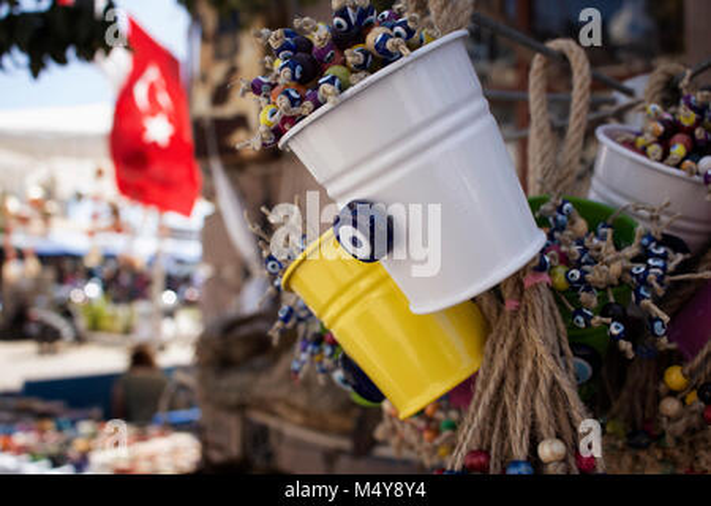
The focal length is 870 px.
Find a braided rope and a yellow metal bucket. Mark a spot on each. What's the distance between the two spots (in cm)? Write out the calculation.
Braided rope: at (541, 124), depth ≈ 47.0 cm
Yellow metal bucket: at (387, 326), depth ≈ 43.2 cm
Gap in the image plane ≈ 13.6 cm
Depth gap = 47.0 − 43.2 = 3.8 cm
Total distance = √(gap in the image plane² + depth gap²) = √(13.6² + 3.8²) = 14.1 cm
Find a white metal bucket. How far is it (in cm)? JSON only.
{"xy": [428, 166], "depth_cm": 38.5}
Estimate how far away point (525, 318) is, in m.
0.42
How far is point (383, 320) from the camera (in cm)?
43.2
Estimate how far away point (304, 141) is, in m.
0.40
